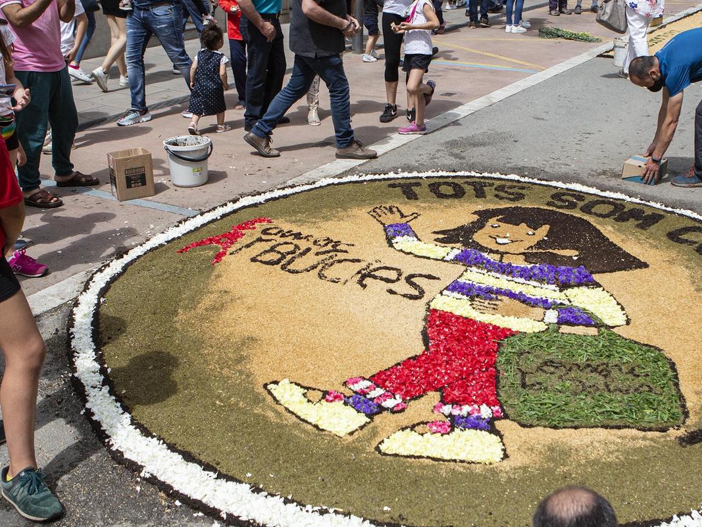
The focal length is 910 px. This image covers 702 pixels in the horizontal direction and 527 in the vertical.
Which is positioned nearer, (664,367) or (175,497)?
(175,497)

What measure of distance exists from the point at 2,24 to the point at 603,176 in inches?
193

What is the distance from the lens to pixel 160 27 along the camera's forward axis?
9.53 m

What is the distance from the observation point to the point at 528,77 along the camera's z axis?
12.1 metres

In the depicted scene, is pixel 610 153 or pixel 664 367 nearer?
pixel 664 367

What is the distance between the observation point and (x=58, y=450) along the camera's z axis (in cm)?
414

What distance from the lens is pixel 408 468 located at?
3897mm

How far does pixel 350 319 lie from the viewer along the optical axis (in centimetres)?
521

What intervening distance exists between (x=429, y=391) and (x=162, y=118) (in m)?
6.11

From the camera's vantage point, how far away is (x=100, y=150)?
855 centimetres

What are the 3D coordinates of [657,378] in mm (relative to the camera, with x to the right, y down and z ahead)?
(1564, 589, 4557)

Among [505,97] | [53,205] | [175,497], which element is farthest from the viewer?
[505,97]

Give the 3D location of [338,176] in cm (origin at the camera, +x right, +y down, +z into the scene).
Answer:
(-10, -74, 781)

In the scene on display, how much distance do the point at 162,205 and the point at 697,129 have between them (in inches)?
173

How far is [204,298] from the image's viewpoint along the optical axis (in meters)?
5.51

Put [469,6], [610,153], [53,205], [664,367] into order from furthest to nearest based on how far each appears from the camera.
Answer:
[469,6] → [610,153] → [53,205] → [664,367]

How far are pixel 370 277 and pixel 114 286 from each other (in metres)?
1.53

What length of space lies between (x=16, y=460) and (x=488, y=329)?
8.08ft

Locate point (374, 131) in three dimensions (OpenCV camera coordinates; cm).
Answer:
(24, -135, 934)

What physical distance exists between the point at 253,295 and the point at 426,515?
2.26 metres

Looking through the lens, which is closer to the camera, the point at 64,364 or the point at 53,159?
the point at 64,364

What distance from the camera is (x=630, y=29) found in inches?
443

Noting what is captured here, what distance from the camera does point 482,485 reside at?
3764 millimetres
